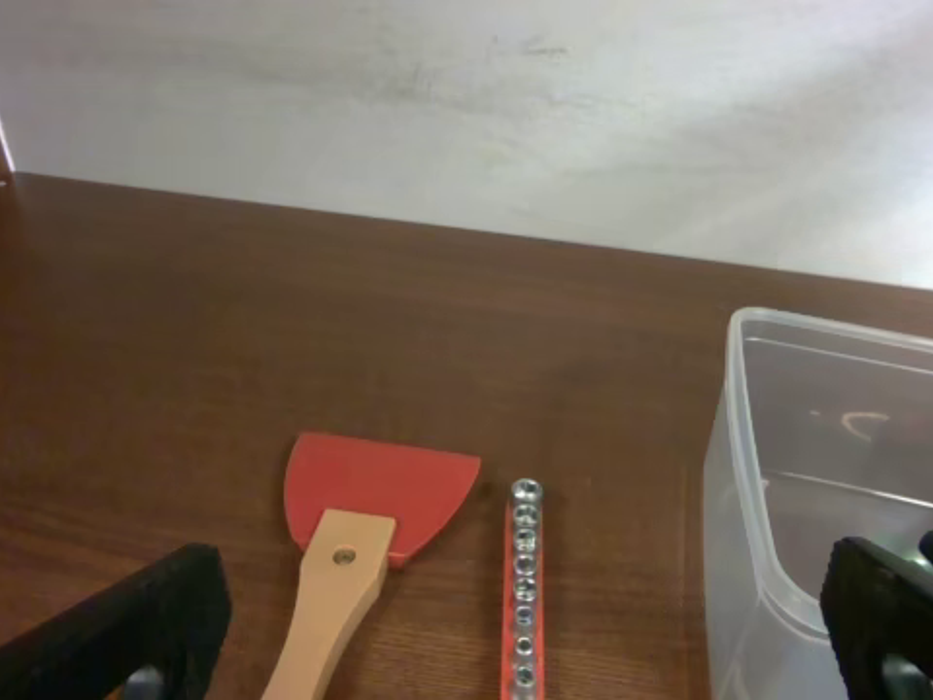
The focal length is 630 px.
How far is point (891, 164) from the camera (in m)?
0.562
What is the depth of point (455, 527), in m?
0.313
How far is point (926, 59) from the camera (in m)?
0.515
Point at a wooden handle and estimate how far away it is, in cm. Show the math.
Pixel: (345, 557)
Opposite edges: (297, 600), (360, 618)
Apparent span = sqrt((360 - 297)^2 + (618 - 600)^2) = 66 px
Actual span ≈ 2.7 cm
Distance = focal length * actual span / apparent span = 630 * 2.7 / 66 = 25.8 cm
